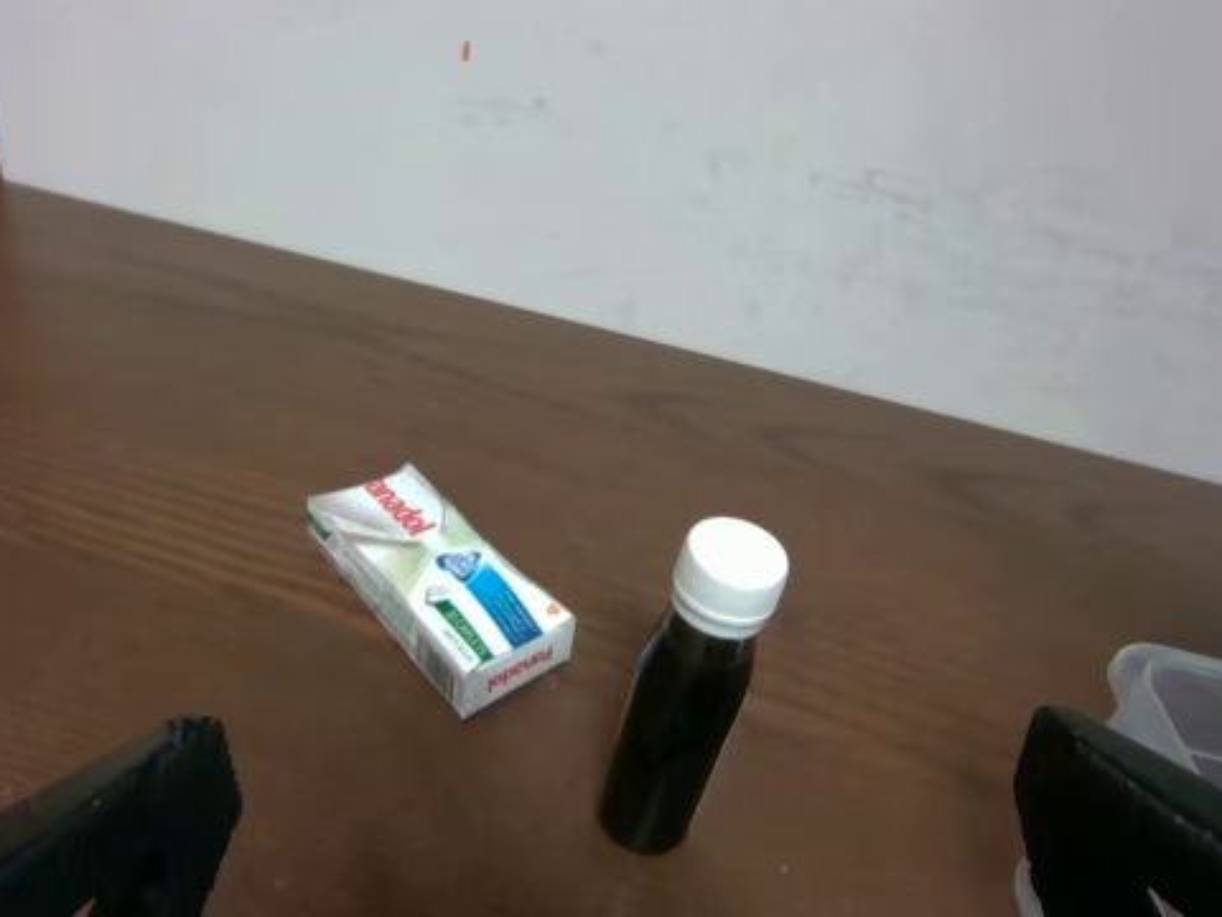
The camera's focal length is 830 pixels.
From where the picture was taken, the smooth white Panadol packet is about 294 millimeters away.
The smooth white Panadol packet measures 49 millimeters across.
